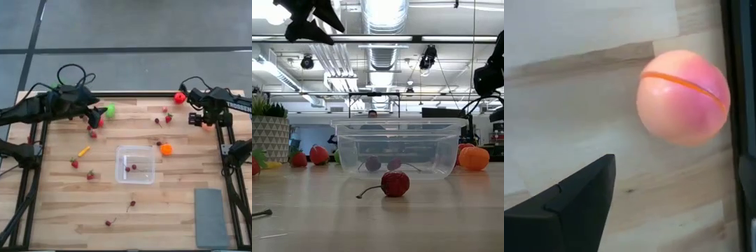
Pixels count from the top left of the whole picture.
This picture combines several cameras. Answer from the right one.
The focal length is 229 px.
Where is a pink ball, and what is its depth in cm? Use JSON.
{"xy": [682, 96], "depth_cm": 11.1}
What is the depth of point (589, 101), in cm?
14.0
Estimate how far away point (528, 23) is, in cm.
12.1
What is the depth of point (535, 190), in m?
0.148
